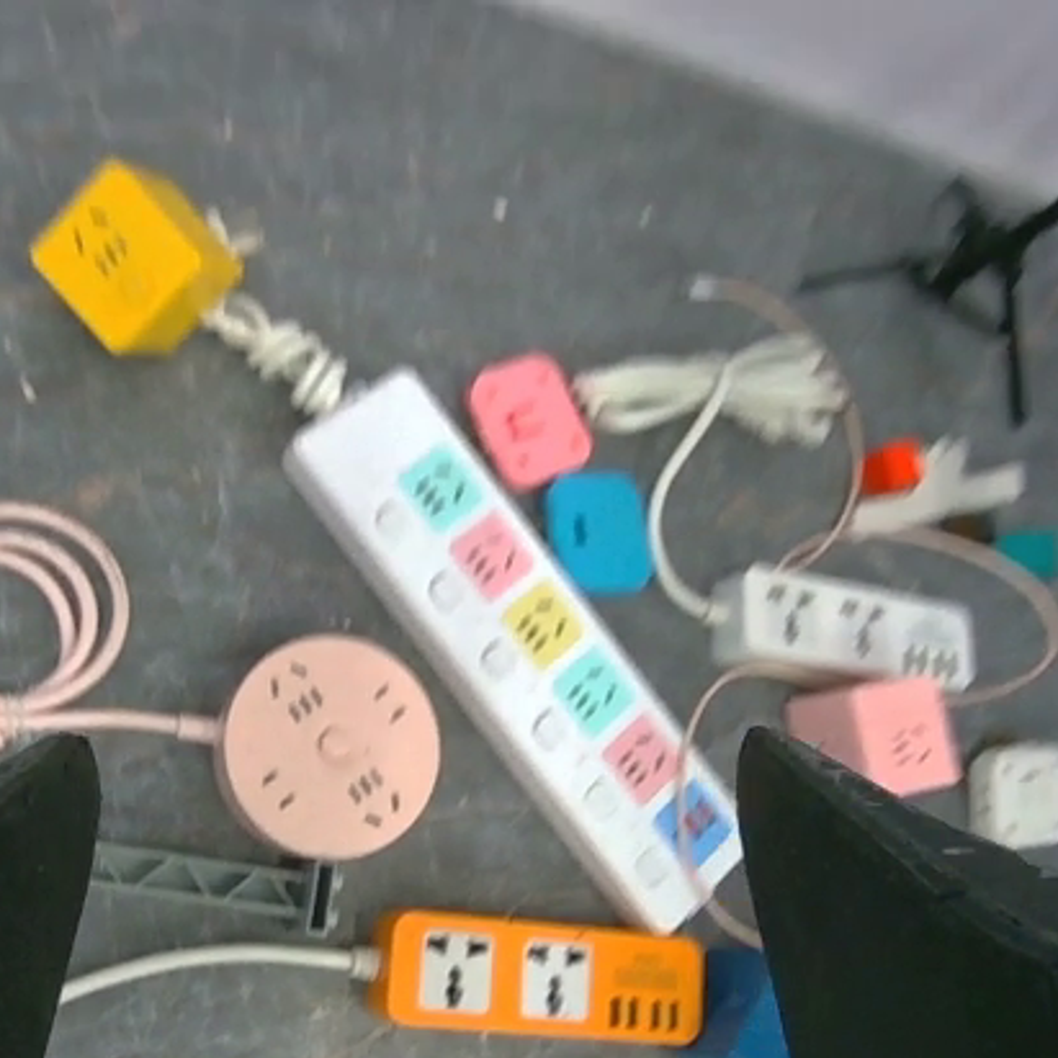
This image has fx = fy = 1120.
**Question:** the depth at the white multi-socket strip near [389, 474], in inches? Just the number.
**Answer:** 21.3

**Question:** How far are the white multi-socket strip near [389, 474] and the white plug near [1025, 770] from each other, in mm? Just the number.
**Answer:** 418

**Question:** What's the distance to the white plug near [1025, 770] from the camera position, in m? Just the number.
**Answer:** 0.652

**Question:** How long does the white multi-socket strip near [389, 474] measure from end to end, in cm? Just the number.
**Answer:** 29.5

